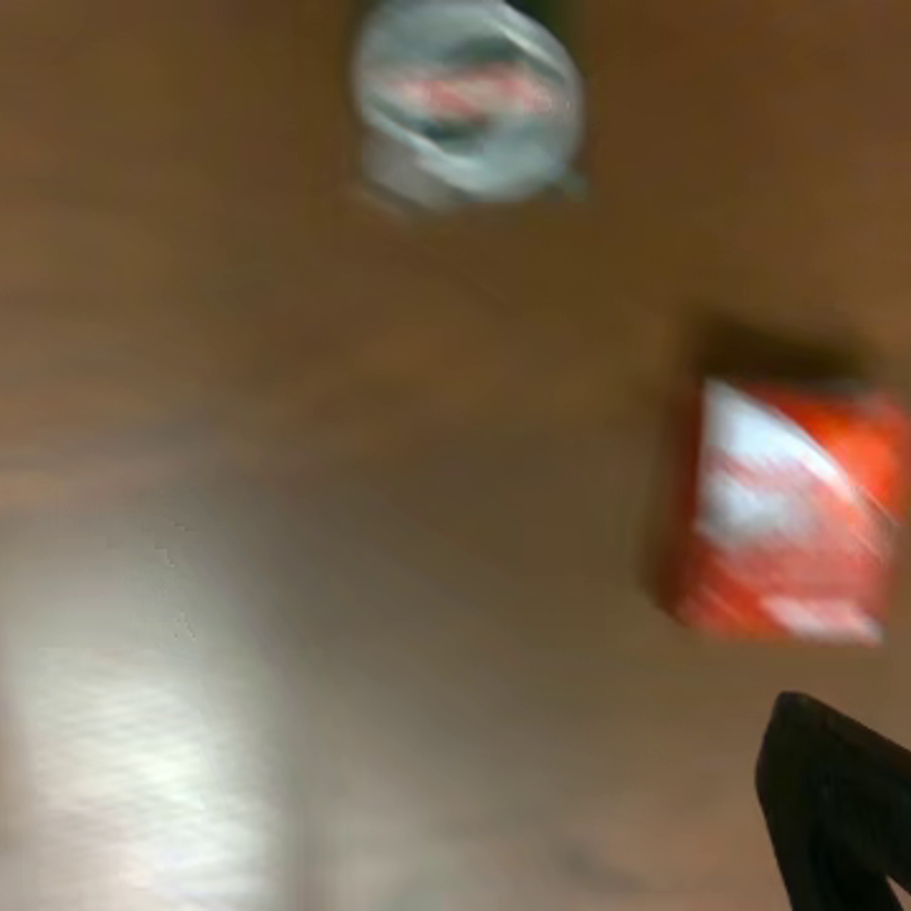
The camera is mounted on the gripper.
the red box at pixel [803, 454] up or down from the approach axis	down
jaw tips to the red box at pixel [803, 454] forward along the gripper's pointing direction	180 mm
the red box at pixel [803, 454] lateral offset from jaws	151 mm right
